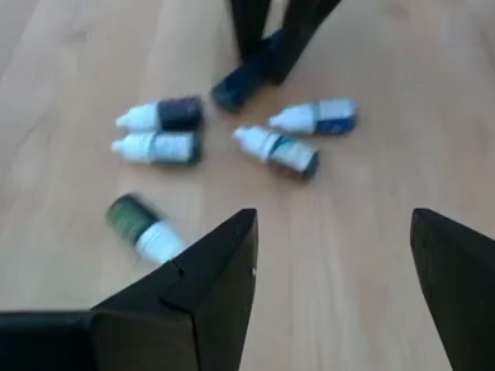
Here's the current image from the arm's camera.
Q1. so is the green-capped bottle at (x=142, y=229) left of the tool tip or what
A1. Yes

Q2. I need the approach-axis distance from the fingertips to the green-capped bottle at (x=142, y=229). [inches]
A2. About 2.9 in.

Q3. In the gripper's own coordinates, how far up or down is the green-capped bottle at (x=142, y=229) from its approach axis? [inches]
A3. 1.8 in down.

